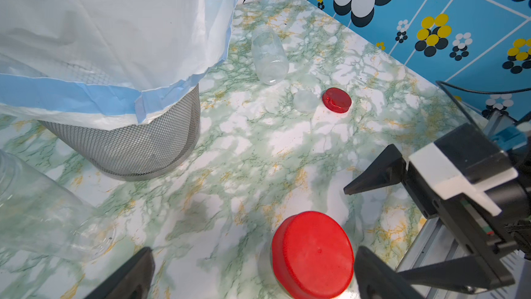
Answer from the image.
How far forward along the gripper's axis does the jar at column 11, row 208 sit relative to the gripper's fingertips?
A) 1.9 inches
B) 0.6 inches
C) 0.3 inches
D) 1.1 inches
A)
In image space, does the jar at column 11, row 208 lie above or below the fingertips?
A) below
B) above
B)
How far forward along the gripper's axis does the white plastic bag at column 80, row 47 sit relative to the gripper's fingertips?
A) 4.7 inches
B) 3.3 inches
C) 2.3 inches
B)
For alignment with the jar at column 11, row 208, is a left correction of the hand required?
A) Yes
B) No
A)
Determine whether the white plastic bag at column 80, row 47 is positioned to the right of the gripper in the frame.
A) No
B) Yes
A)
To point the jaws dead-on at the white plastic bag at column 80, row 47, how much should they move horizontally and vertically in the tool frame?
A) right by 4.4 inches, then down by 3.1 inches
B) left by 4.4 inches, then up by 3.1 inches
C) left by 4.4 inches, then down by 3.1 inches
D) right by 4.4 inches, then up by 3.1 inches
B)
